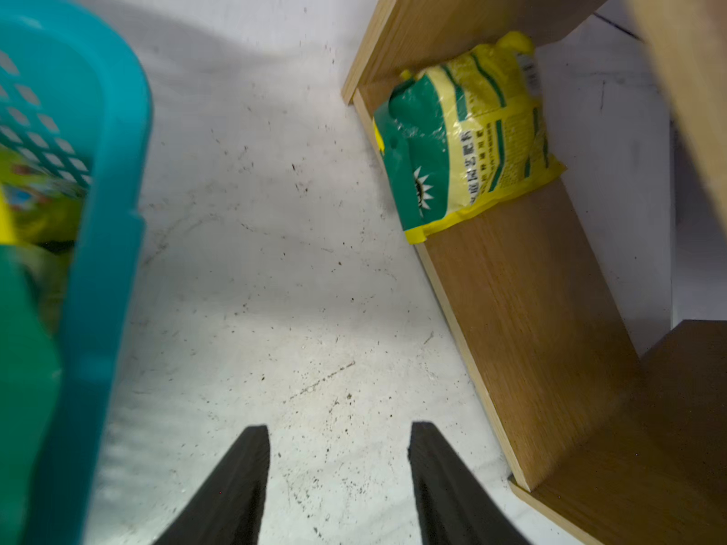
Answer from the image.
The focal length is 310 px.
How far away does the point at <606, 171> sit from the point where this was shot? Answer: About 334 millimeters
Measure the point at <375, 506> to the point at <606, 171>, straight line. Answer: About 364 millimeters
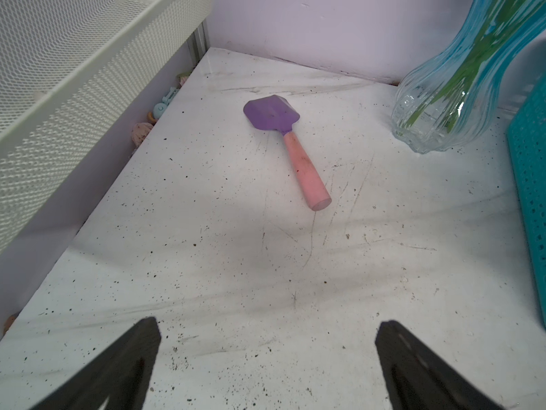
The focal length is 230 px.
How far away does the point at <35, 342> sit from the point where this was shot? Answer: About 215 millimeters
Measure the point at <495, 76> to the point at <379, 306>, straight line. Answer: About 262 millimeters
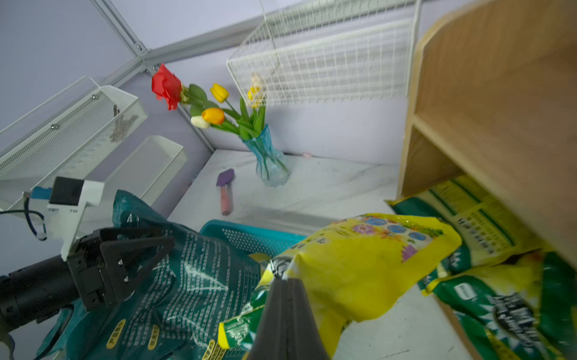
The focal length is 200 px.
How far away does the point at <498, 14> sit from the point where this was shot? Answer: About 164 millimeters
Measure the point at <485, 94> to the point at <498, 14>, straight line. Answer: About 65 millimeters
